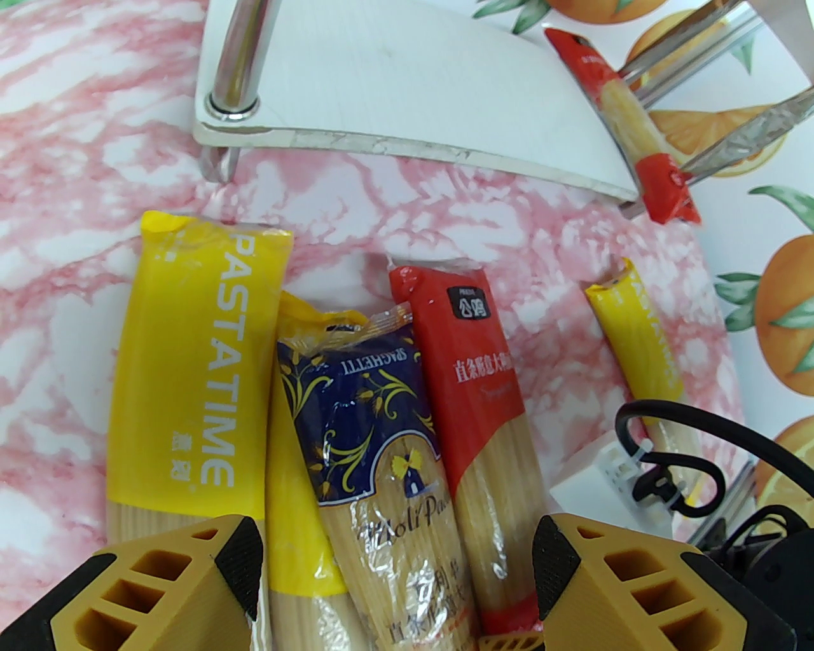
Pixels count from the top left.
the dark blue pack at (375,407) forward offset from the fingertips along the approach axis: 0.091 metres
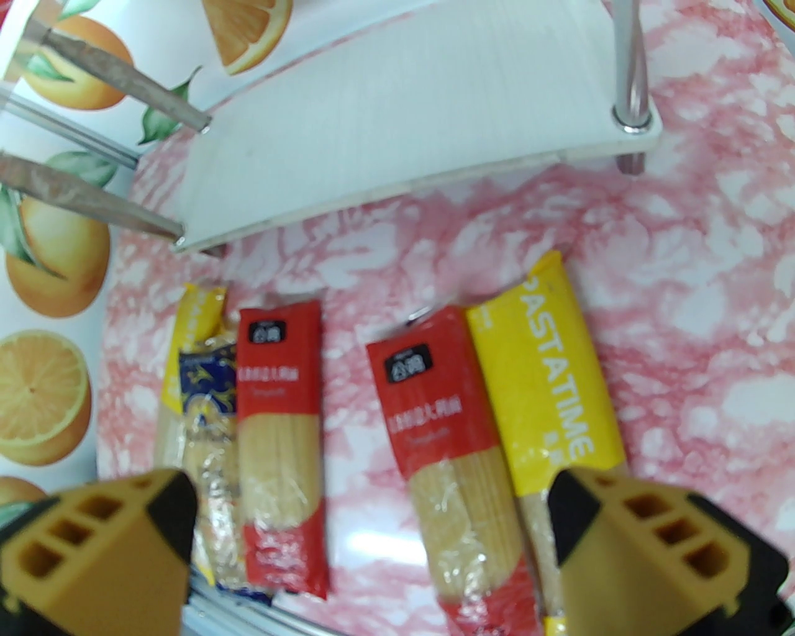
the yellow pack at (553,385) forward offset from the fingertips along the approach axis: 0.134 metres
